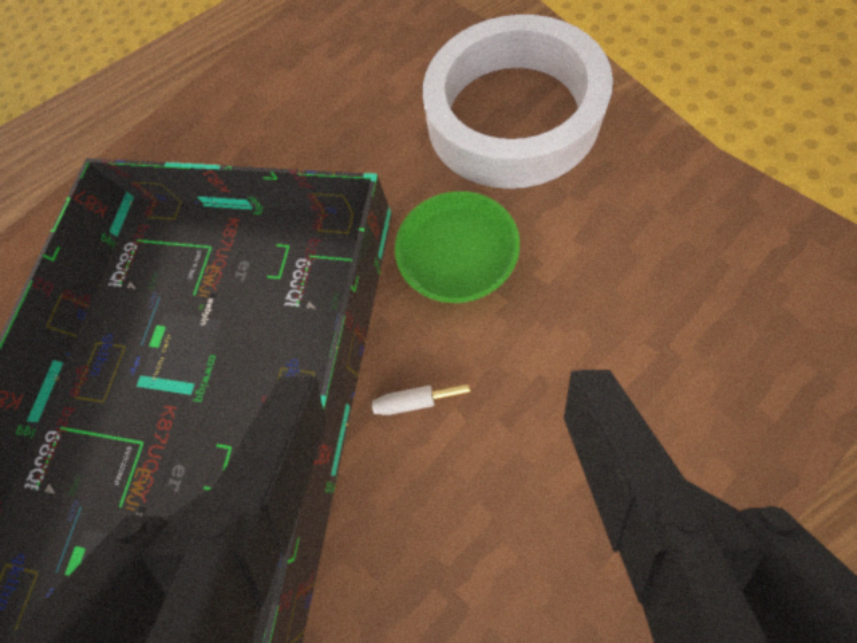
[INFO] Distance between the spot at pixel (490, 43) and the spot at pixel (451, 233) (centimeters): 12 cm
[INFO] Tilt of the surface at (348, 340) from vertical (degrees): 0°
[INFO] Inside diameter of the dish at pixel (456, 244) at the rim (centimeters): 6 cm
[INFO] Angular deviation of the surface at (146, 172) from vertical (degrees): 1°
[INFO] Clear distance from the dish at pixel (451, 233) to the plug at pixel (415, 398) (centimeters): 4 cm
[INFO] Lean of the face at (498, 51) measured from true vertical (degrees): 0°
